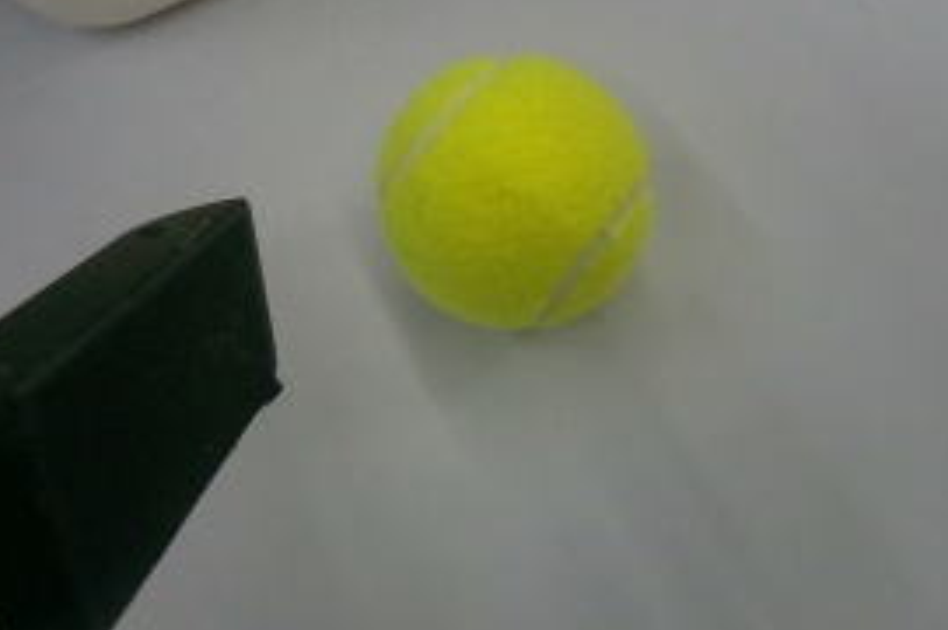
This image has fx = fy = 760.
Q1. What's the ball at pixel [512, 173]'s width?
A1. Maybe 6.1 cm.

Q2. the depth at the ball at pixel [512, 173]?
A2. About 15.8 cm from the camera.

